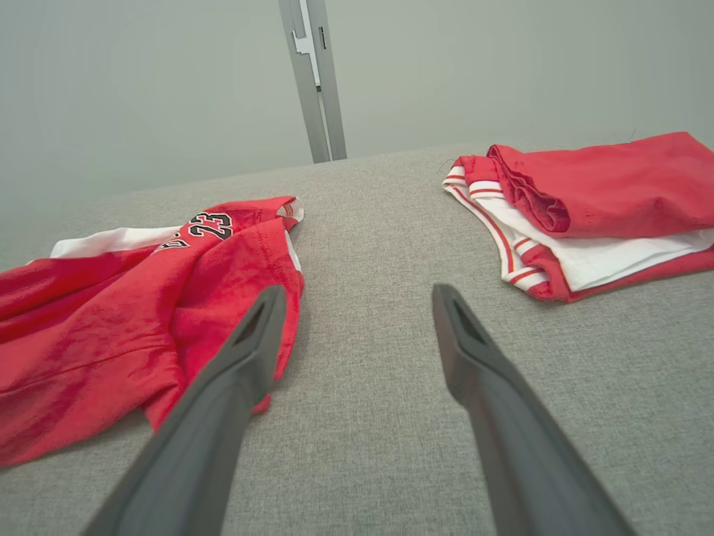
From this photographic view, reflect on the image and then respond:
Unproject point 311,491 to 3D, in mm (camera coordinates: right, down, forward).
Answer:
(-22, 106, 173)

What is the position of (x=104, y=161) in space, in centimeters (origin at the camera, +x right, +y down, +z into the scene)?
(-55.1, -23.3, 77.3)

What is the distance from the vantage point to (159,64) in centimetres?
66.9

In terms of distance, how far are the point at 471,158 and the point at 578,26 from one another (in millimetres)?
542

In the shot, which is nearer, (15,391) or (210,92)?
(15,391)

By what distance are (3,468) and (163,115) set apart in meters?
0.705

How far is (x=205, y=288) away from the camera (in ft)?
0.807

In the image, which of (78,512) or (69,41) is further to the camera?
(69,41)

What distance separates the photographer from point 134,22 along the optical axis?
0.627m

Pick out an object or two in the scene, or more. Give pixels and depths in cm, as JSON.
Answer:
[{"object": "garment", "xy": [55, 349], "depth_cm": 19.6}]

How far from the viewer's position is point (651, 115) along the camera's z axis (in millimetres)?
739

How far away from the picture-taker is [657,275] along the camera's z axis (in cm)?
23.4

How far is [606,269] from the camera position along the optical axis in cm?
22.8

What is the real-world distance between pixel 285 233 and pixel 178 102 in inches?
25.06

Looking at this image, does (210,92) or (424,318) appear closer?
(424,318)

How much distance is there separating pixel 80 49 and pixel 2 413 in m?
0.743

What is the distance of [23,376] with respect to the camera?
19.1 centimetres

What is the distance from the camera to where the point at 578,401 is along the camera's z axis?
187 millimetres
